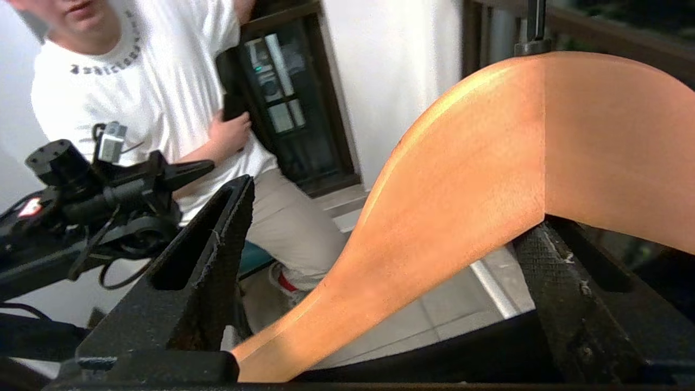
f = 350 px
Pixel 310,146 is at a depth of 1.57 metres.
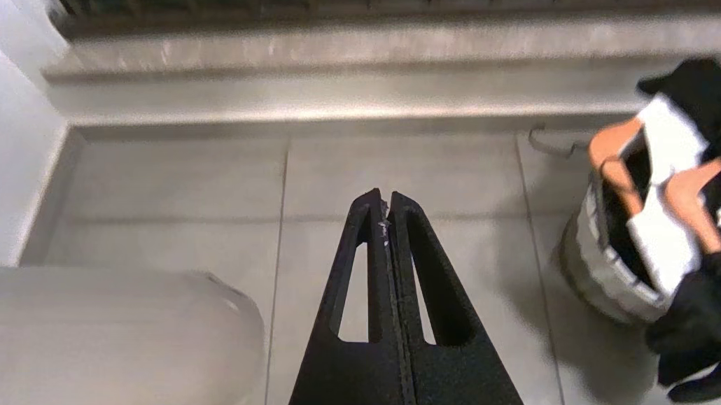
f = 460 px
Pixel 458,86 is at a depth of 1.06 metres.
